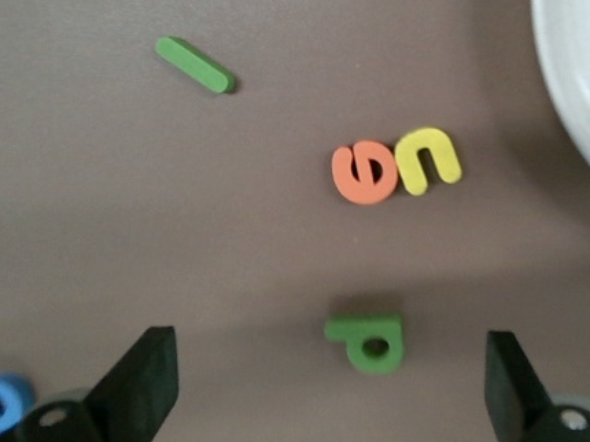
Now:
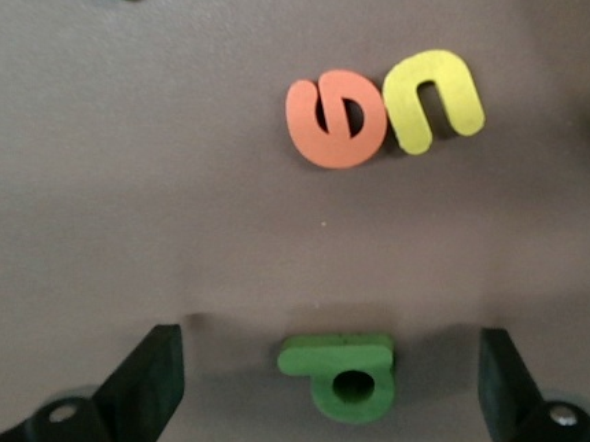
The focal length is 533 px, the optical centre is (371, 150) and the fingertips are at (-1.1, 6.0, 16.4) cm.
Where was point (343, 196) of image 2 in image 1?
[369, 222]
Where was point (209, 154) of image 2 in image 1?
[280, 194]
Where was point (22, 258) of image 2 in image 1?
[151, 262]
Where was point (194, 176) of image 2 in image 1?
[269, 209]
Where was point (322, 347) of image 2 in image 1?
[354, 321]
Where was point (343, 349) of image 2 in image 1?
[368, 322]
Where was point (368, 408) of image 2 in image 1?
[386, 364]
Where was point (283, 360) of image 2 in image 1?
[327, 330]
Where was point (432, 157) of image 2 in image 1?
[427, 195]
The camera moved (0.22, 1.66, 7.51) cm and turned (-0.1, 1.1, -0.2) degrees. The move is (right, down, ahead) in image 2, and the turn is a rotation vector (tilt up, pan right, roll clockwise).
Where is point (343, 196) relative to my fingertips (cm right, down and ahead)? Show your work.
Same point in image 1: (369, 222)
Lens distortion: small
With the camera's turn undone = (369, 222) rotated by (0.1, -1.1, 0.2) degrees = (359, 221)
Parallax in y = 221 - 196 = 25 px
Pixels from centre = 221 - 150 = 71 px
Depth = (focal length * move down - pixels from centre * move ahead) / parallax = (533 * 1.66 - 71 * 7.51) / 25 = (884.78 - 533.21) / 25 = 351.57 / 25 = 14.1 cm
Right of the camera = (x - centre x) * depth / focal length = (343 - 371) * 14.1 / 533 = -0.7 cm
Down from the camera = (y - centre y) * depth / focal length = (196 - 150) * 14.1 / 533 = 1.2 cm
Offset = (right, down, depth) - fingertips = (-0.7, 1.2, 14.1) - (-1.1, 6.0, 16.4) = (0.4, -4.8, -2.3) cm
If I closed now, would that point be between the fingertips? no
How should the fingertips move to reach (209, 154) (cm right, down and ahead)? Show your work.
Same point in image 1: (280, 194)
Lens distortion: small
With the camera's turn undone = (280, 194) rotated by (0.1, -1.1, 0.2) degrees = (269, 193)
Parallax in x = 269 - 209 = 60 px
Pixels from centre = 269 - 371 = -102 px
Depth = (focal length * move right - pixels from centre * move ahead) / parallax = (533 * 0.22 - (-102) * 7.51) / 60 = (117.26 - (-766.02)) / 60 = 883.28 / 60 = 14.7 cm
Right of the camera = (x - centre x) * depth / focal length = (209 - 371) * 14.7 / 533 = -4.5 cm
Down from the camera = (y - centre y) * depth / focal length = (154 - 150) * 14.7 / 533 = 0.1 cm
Offset = (right, down, depth) - fingertips = (-4.5, 0.1, 14.7) - (-1.1, 6.0, 16.4) = (-3.4, -5.9, -1.7) cm
If I closed now, would that point be between the fingertips? no
